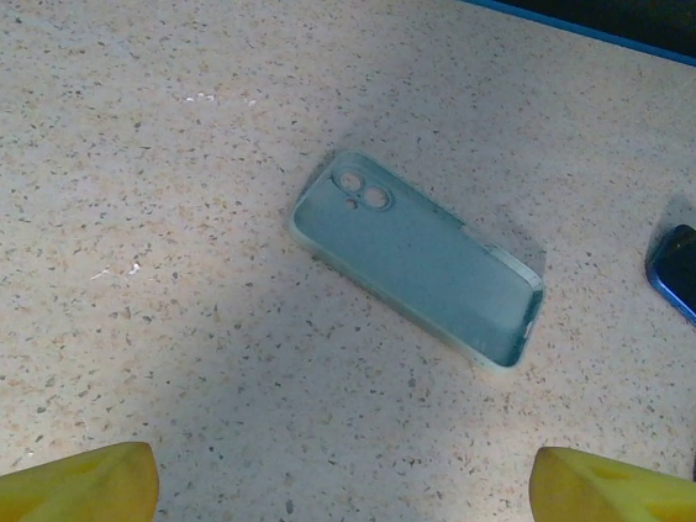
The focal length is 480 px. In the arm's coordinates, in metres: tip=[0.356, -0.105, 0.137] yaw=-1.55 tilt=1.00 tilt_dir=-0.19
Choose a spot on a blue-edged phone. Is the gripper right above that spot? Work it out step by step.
Blue-edged phone: at (694, 284)
Spot straight below the gripper: (249, 514)
Offset right in the picture ≈ 0.288 m
Offset up in the picture ≈ 0.151 m
Picture right, in the arm's axes = (cos(yaw), sin(yaw)) = (cos(-1.55), sin(-1.55)) = (0.021, -1.000)
Picture up, in the arm's axes = (-sin(yaw), cos(yaw)) = (1.000, 0.021)
Move = offset right × picture right + offset up × picture up = 0.288 × (0.021, -1.000) + 0.151 × (1.000, 0.021) = (0.157, -0.285) m
Goal = tip + move = (0.356, -0.105) + (0.157, -0.285) = (0.513, -0.390) m
Distance to move = √(0.157² + (-0.285)²) = 0.325 m
Lined up (within 0.02 m)? 0.325 ≥ 0.02, so no
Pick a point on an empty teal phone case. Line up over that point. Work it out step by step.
Empty teal phone case: at (416, 256)
Spot straight below the gripper: (249, 514)
Offset right in the picture ≈ 0.083 m
Offset up in the picture ≈ 0.140 m
Picture right, in the arm's axes = (cos(yaw), sin(yaw)) = (cos(-1.55), sin(-1.55)) = (0.021, -1.000)
Picture up, in the arm's axes = (-sin(yaw), cos(yaw)) = (1.000, 0.021)
Move = offset right × picture right + offset up × picture up = 0.083 × (0.021, -1.000) + 0.140 × (1.000, 0.021) = (0.142, -0.080) m
Goal = tip + move = (0.356, -0.105) + (0.142, -0.080) = (0.498, -0.185) m
Distance to move = √(0.142² + (-0.080)²) = 0.163 m
Already lined up (within 0.02 m)? 0.163 ≥ 0.02, so no
